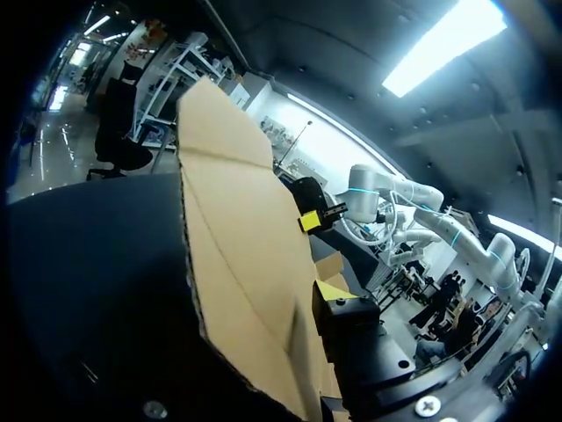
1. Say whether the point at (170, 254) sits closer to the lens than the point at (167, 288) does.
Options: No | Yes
No
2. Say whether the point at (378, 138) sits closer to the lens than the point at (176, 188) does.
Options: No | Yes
No
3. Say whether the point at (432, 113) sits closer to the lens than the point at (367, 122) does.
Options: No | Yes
Yes
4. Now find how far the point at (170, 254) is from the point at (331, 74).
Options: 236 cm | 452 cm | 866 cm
452 cm
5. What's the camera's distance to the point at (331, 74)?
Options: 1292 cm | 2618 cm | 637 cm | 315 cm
315 cm
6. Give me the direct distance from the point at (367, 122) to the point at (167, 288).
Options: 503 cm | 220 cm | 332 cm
503 cm
